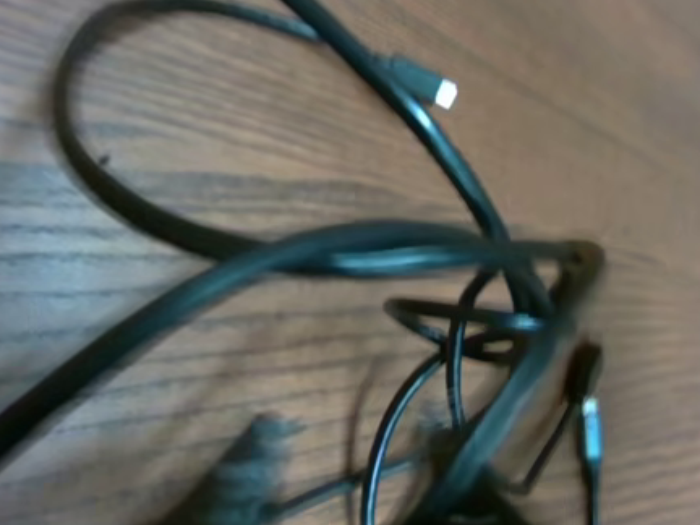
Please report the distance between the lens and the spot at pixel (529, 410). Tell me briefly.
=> Maybe 24.6 cm.
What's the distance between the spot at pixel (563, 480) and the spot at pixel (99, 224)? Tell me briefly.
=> My estimate is 23.1 cm.
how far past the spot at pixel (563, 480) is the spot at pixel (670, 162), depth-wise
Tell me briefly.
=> It's 17.3 cm deeper.
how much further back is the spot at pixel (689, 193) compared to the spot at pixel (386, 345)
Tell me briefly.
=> About 23.9 cm further away.
